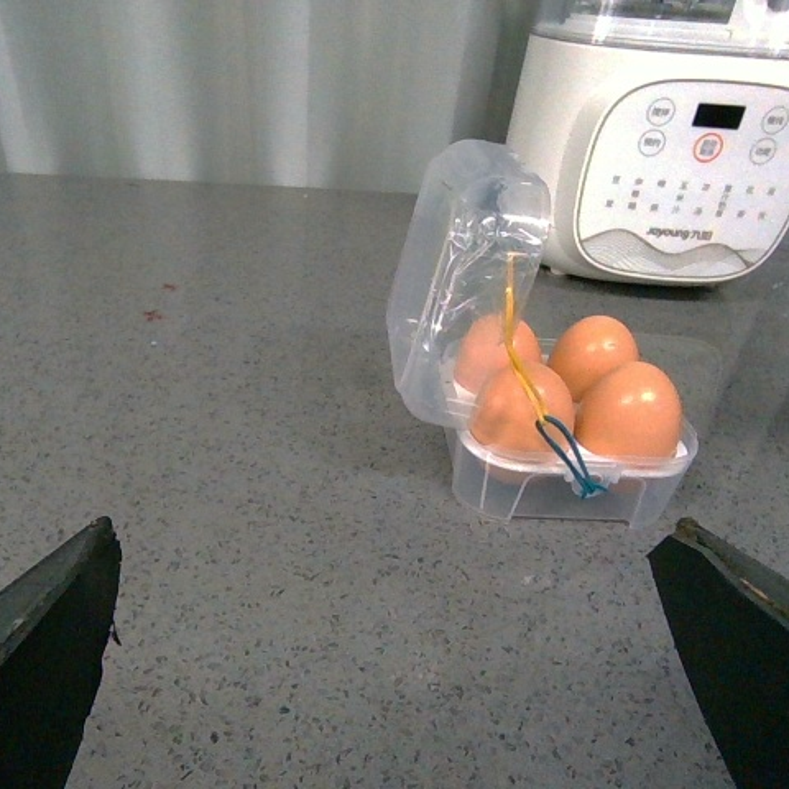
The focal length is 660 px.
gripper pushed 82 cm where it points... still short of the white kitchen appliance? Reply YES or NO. NO
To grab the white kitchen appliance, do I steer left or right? right
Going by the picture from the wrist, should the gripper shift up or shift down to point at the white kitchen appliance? up
